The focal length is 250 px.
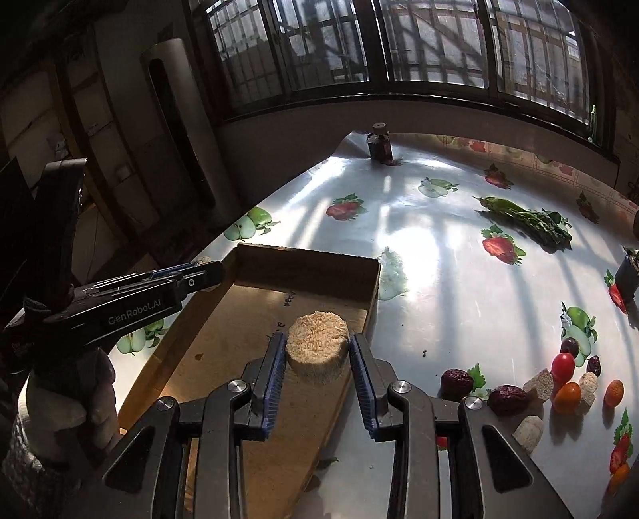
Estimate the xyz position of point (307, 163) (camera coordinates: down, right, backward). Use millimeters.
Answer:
(-722, -54, -1461)

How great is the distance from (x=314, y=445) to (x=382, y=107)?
4.282ft

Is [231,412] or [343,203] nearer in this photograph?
[231,412]

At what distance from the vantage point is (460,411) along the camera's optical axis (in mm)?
64

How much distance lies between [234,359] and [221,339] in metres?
0.035

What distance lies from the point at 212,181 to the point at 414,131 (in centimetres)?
144.2

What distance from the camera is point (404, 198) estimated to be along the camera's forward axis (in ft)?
1.311

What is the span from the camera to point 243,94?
1513 millimetres

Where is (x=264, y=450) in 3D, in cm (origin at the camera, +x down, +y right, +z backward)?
(15.1, -4.4, -17.0)

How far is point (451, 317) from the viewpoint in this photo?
225 mm

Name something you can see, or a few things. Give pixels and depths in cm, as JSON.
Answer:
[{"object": "small dark jar", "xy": [380, 147], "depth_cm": 51.7}, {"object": "glossy cloth", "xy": [439, 248], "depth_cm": 29.9}]

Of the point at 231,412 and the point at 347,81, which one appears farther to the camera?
the point at 347,81

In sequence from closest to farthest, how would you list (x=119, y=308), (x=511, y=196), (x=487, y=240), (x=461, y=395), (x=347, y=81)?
(x=119, y=308)
(x=461, y=395)
(x=487, y=240)
(x=511, y=196)
(x=347, y=81)

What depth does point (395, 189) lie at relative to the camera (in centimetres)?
42.7

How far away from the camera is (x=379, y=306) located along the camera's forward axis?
10.14 inches

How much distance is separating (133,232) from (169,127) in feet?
2.745

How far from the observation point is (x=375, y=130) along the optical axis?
1.623ft

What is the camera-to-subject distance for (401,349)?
0.217 meters
